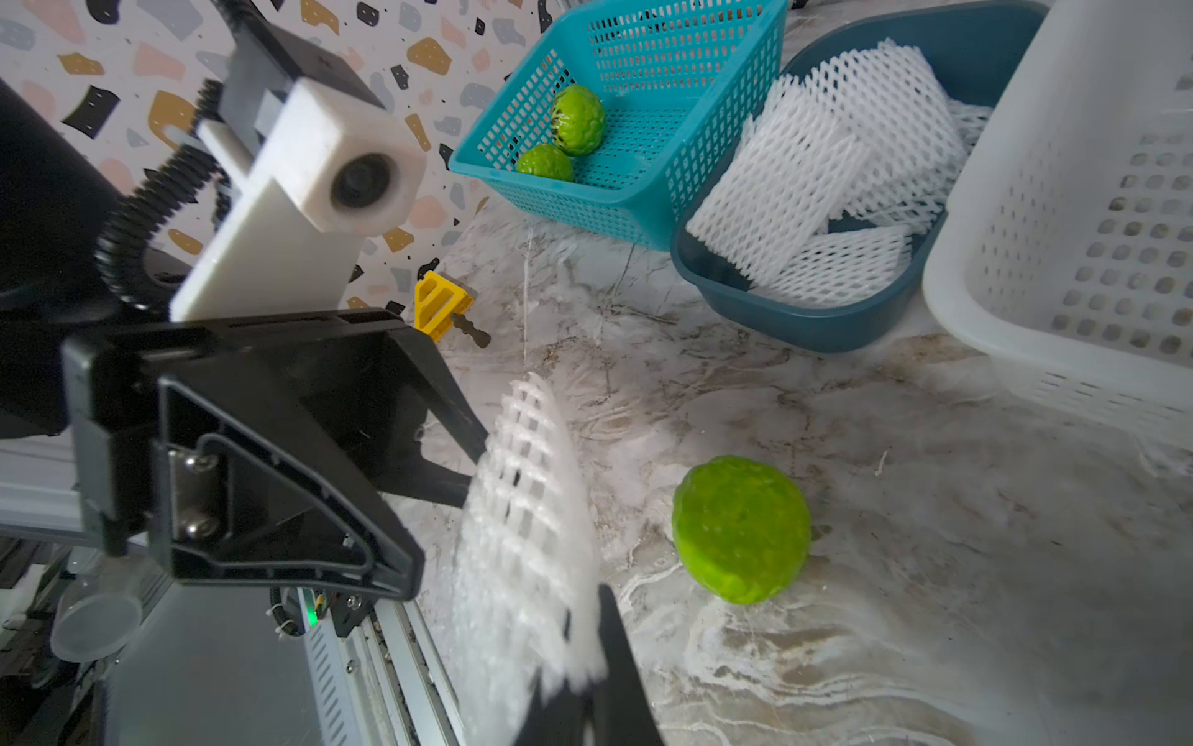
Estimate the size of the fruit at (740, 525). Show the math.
Actual span: about 7.1 cm
Opposite edges: (698, 582), (781, 472)
Span in pixels = sqrt((781 - 698)^2 + (582 - 472)^2) = 138 px
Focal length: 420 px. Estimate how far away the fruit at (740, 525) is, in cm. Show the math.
Distance from the camera = focal length * actual span / span in pixels = 420 * 7.1 / 138 = 21.6 cm
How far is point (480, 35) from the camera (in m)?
0.647
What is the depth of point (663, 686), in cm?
25.5
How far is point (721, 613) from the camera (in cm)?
25.6
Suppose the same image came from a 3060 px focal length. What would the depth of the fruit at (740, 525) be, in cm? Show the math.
Distance from the camera = focal length * actual span / span in pixels = 3060 * 7.1 / 138 = 157.4 cm
